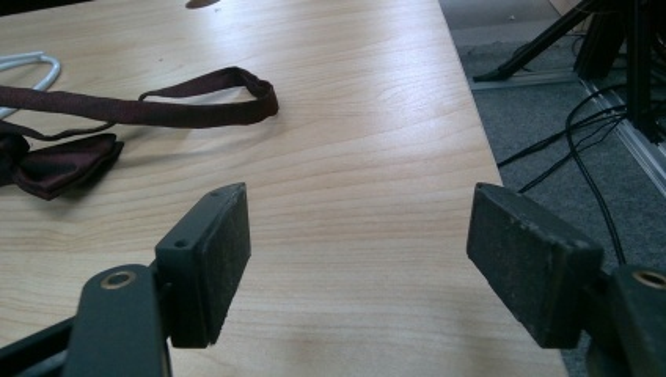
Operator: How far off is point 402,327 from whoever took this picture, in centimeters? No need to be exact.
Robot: I'd say 12 centimeters.
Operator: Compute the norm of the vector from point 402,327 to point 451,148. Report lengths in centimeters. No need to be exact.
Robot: It comes to 9 centimeters.
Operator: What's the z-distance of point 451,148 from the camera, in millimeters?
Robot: 169 millimeters.
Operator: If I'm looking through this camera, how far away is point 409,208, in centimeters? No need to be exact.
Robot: 15 centimeters from the camera.
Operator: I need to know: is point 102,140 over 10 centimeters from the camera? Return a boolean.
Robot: true
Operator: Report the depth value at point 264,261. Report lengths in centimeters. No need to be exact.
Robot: 14 centimeters, roughly.
